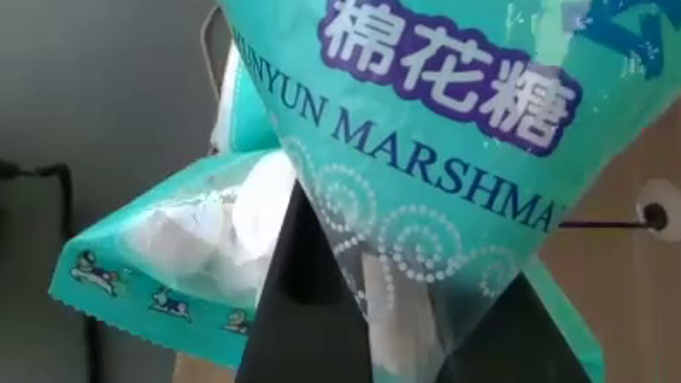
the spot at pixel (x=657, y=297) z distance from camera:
0.488 m
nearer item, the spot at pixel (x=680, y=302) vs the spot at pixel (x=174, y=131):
the spot at pixel (x=680, y=302)
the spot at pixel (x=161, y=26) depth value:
1.217 m
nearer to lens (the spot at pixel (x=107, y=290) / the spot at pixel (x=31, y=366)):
the spot at pixel (x=107, y=290)
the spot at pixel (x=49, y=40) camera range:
1.166 m
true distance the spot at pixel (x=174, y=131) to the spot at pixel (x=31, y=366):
0.521 m
